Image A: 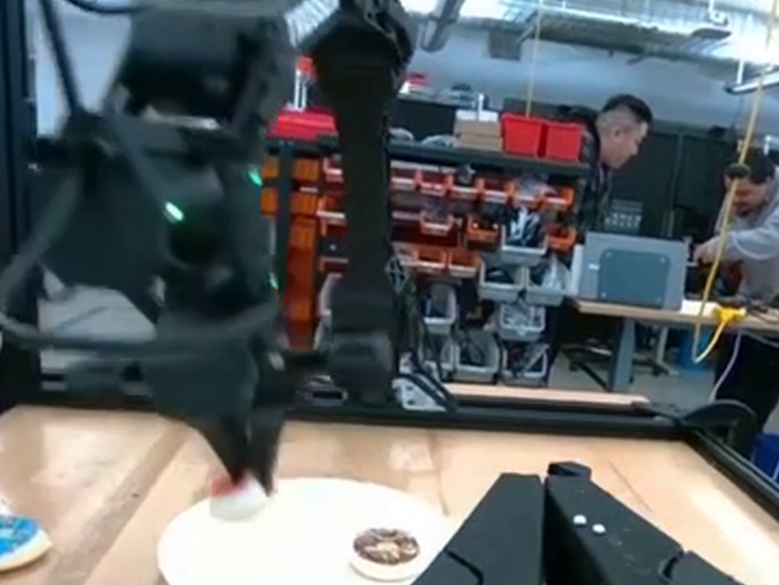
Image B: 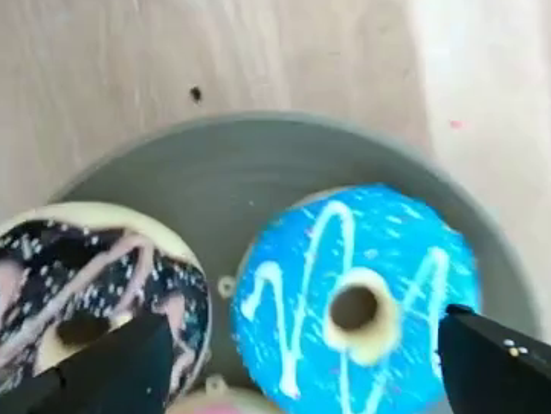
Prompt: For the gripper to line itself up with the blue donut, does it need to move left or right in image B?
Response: Right.

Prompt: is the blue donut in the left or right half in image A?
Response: Left.

